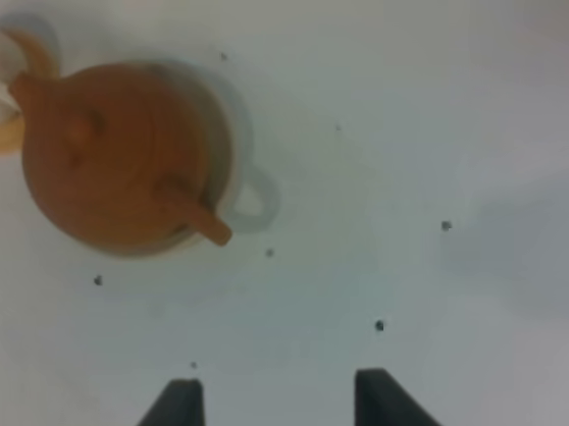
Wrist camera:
What's the straight-line gap from fingertip to the handle at (169, 193) in cm? Return JSON. -> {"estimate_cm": 17.3}
What's the straight-line gap from fingertip to the brown teapot at (117, 153) in cm? Return JSON. -> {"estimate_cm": 18.1}
